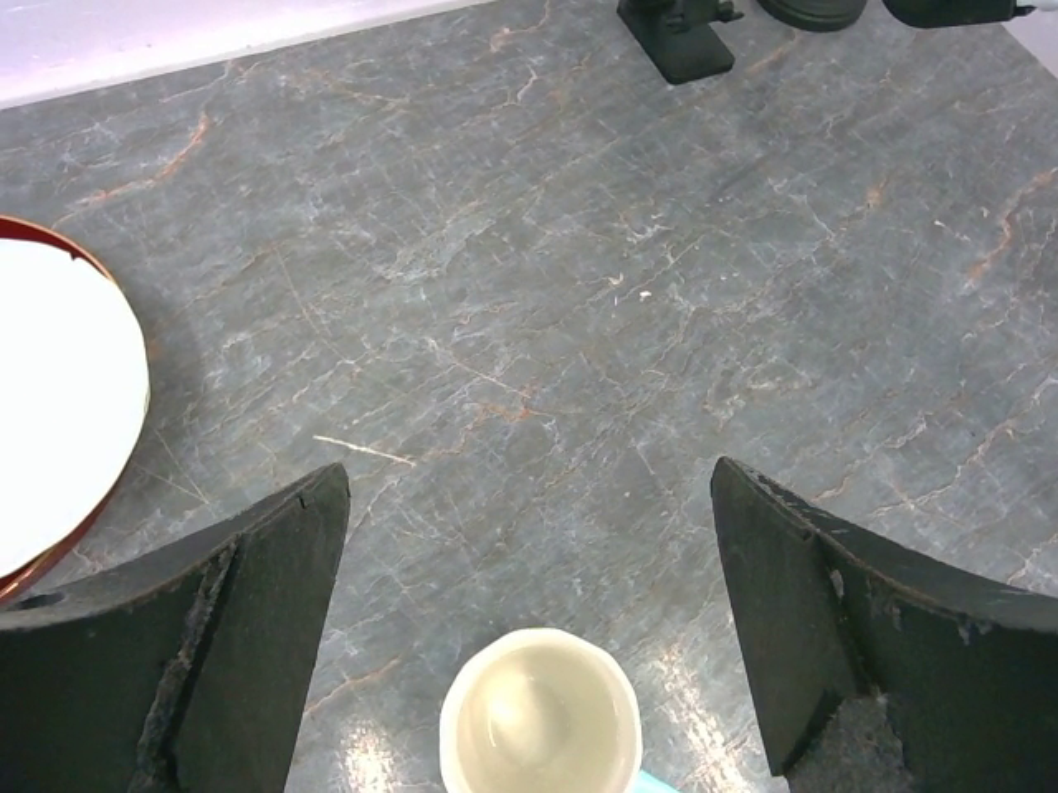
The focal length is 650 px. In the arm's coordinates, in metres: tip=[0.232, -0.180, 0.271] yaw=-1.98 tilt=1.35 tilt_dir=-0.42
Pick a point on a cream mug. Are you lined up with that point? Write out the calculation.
Cream mug: at (541, 709)
Where the gripper would land, going straight down: (509, 630)
Gap right in the picture ≈ 0.017 m
Gap up in the picture ≈ -0.043 m
Picture right, in the arm's axes = (cos(yaw), sin(yaw)) = (cos(-1.98), sin(-1.98)) = (-0.398, -0.917)
Picture up, in the arm's axes = (-sin(yaw), cos(yaw)) = (0.917, -0.398)
Move = gap right × picture right + gap up × picture up = 0.017 × (-0.398, -0.917) + (-0.043) × (0.917, -0.398) = (-0.046, 0.002) m
Target = tip + move = (0.232, -0.180) + (-0.046, 0.002) = (0.186, -0.178) m
Length of the move = √((-0.046)² + 0.002²) = 0.046 m
Lined up (within 0.02 m)? 0.046 ≥ 0.02, so no
